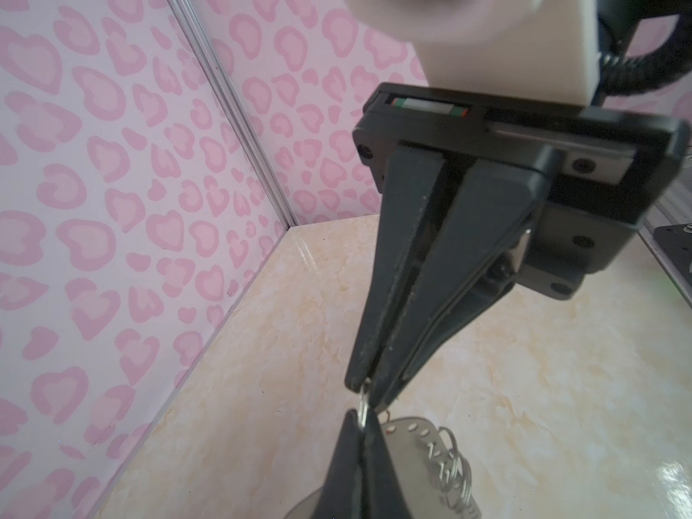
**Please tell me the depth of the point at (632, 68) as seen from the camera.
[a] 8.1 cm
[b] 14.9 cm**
[a]

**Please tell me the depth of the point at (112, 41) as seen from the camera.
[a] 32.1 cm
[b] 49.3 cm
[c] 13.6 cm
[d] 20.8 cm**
[b]

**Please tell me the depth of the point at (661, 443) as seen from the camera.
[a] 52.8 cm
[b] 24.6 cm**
[b]

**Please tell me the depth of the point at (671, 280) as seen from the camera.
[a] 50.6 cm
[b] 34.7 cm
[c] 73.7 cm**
[b]

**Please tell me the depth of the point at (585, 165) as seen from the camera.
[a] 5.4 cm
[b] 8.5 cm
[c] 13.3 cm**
[b]

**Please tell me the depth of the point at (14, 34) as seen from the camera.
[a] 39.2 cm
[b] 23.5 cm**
[a]

